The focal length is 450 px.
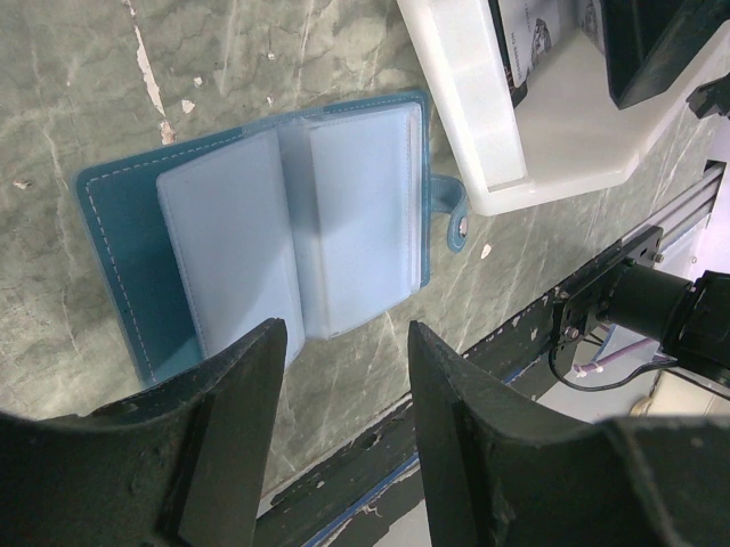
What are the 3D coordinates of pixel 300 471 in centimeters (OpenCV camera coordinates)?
(-3.6, 10.9, 24.9)

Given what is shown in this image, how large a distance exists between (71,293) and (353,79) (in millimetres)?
132

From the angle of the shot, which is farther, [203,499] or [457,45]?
[457,45]

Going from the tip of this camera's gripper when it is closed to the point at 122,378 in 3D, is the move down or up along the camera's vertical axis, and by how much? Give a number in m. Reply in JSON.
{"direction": "down", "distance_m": 0.020}

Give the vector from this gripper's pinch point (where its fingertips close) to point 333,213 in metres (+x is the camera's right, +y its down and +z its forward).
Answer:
(-0.014, -0.044, 0.033)

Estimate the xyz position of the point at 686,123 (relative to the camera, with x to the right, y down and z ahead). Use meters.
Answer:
(0.325, -0.154, 0.446)

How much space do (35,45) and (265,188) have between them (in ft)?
0.243

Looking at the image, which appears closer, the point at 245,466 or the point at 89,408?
the point at 245,466

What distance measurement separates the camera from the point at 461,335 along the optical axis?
308 mm

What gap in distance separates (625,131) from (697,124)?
374 millimetres

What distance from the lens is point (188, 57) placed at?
14.3cm

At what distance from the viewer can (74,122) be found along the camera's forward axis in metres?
0.130

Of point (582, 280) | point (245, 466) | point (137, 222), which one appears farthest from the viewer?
point (582, 280)

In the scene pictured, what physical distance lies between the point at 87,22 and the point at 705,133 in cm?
59.9

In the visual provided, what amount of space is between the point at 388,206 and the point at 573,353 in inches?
13.03

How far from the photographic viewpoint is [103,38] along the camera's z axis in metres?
0.127

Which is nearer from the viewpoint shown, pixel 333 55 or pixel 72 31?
pixel 72 31

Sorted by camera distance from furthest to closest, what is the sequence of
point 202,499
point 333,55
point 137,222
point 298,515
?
point 298,515 > point 333,55 > point 137,222 > point 202,499

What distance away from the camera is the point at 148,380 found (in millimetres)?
170

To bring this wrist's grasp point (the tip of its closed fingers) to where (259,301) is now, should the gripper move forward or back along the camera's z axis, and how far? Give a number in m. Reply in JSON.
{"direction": "forward", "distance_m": 0.026}

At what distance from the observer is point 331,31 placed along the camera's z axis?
0.171m

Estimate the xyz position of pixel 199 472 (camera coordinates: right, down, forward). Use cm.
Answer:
(-2.7, 3.2, 7.3)

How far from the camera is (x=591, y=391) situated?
20.91 inches

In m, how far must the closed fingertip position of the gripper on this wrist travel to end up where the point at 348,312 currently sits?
0.059

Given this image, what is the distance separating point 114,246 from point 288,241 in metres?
0.061

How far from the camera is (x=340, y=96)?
18.3 centimetres

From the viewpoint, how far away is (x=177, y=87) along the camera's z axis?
0.144 metres
